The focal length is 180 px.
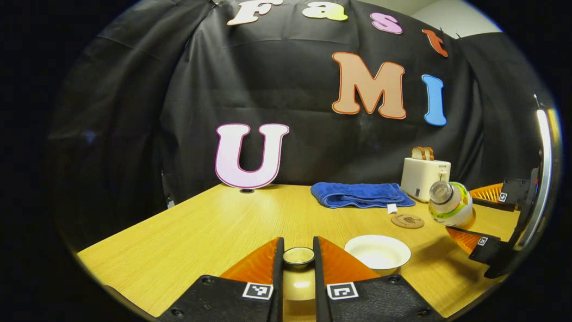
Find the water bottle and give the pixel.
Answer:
(450, 204)

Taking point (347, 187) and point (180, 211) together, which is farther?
point (347, 187)

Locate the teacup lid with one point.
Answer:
(298,257)

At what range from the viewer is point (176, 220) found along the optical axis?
31.7 cm

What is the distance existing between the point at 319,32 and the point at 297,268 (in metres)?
0.918

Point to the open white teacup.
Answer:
(377, 251)

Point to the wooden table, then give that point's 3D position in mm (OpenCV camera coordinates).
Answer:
(207, 235), at (-149, 156, 277)

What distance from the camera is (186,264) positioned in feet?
0.579

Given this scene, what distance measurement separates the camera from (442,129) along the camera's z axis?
588 mm

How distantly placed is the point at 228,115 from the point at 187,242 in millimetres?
569

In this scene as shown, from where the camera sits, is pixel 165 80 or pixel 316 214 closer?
pixel 316 214

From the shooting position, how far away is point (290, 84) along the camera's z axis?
0.638 m

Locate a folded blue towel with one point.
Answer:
[359,194]

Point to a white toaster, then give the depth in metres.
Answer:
[423,178], 0.443 metres

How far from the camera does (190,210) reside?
15.09 inches

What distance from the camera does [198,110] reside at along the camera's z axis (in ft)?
2.103

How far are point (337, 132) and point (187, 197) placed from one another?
720mm

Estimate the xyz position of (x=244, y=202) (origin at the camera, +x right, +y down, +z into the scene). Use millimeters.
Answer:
(-125, 137, 495)

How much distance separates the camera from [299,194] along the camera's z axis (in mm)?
588

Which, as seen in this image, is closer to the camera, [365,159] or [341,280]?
[341,280]

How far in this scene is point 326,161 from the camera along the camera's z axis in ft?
2.231

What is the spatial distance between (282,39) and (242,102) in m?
0.381

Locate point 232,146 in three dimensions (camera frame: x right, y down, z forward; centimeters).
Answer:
(-21.3, -6.7, 66.8)
